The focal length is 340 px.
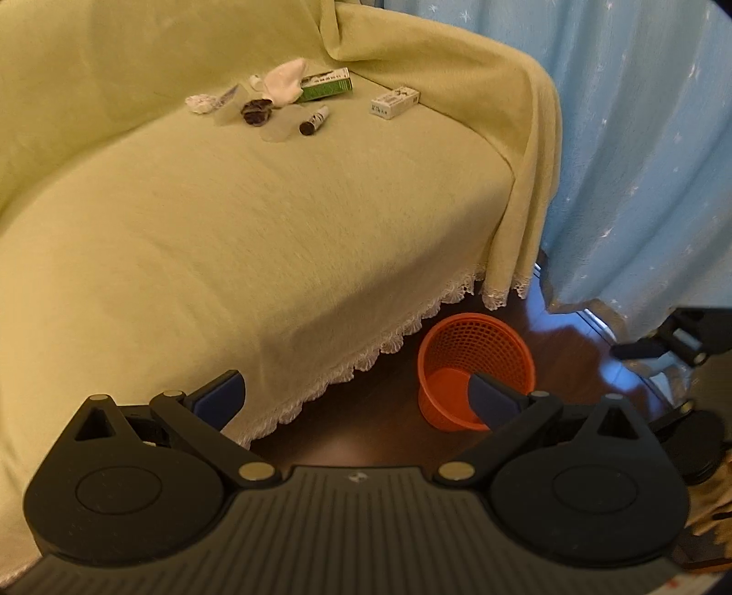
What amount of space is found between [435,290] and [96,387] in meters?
0.492

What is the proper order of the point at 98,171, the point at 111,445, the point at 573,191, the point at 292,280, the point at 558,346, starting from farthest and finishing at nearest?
the point at 558,346, the point at 573,191, the point at 98,171, the point at 292,280, the point at 111,445

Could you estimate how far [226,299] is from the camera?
32.9 centimetres

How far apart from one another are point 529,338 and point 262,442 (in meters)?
0.702

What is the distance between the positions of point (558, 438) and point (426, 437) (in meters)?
0.638

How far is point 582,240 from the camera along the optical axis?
2.054 ft

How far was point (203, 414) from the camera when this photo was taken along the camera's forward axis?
0.100 meters

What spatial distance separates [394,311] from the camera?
0.490 m

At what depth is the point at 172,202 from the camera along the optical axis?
0.390m

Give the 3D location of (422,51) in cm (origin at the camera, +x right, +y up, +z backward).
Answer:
(10.5, 46.8, -51.8)

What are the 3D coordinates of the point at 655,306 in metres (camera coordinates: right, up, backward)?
(0.690, -0.021, -0.602)

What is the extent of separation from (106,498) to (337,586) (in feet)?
0.152

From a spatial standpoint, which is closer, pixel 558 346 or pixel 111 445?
pixel 111 445

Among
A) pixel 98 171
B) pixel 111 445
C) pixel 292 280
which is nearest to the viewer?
pixel 111 445

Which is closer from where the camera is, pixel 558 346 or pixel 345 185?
pixel 345 185

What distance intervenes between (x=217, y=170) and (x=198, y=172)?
3.1 cm

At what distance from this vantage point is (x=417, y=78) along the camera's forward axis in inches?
22.08

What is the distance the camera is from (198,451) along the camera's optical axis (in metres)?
0.065

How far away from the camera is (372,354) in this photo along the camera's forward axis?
21.85 inches

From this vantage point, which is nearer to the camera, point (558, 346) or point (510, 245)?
point (510, 245)

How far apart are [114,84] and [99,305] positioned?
44.8 cm

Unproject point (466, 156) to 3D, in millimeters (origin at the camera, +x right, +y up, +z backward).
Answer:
(154, 219, -485)

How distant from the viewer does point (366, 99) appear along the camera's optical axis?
0.570 metres
